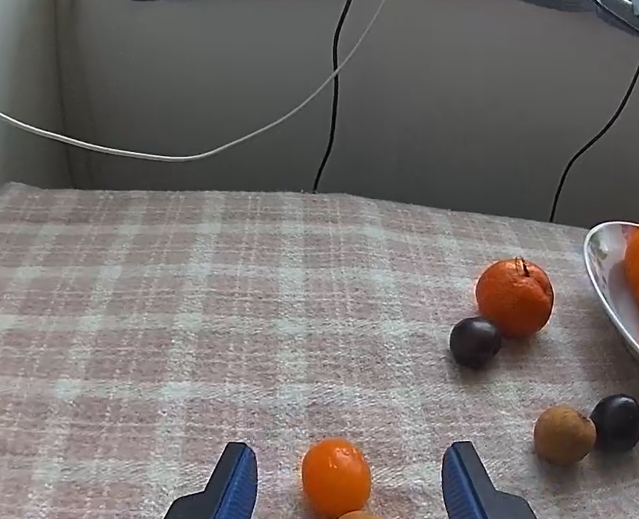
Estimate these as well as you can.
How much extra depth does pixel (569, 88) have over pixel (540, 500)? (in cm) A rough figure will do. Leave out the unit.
25
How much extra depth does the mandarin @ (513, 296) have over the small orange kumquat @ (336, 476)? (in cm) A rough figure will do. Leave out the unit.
7
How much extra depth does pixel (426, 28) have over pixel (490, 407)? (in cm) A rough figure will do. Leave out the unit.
18
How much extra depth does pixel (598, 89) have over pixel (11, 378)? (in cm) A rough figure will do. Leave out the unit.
23
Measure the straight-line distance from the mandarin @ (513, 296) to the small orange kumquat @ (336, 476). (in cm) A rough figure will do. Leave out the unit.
13
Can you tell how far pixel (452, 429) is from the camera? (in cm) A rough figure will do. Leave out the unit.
18
